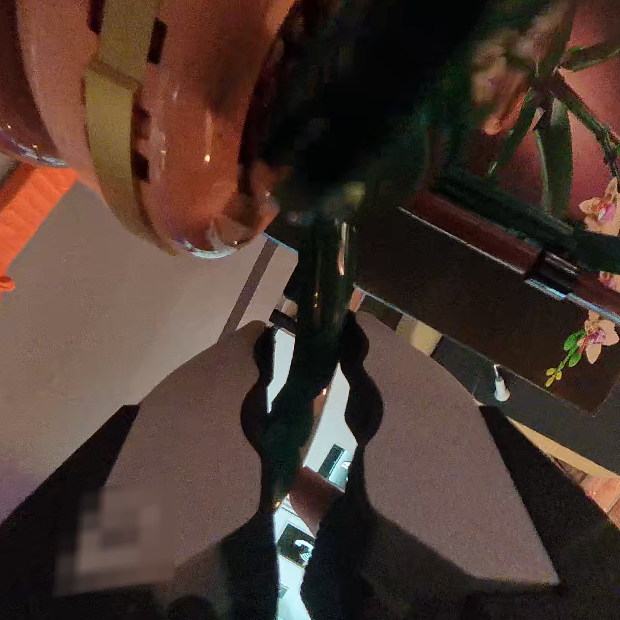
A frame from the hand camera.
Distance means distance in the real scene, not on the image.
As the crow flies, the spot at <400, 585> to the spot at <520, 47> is 8 cm.
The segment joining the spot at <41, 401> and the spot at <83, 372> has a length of 3 cm.
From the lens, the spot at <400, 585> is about 6 cm away.
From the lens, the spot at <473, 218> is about 10 cm away.
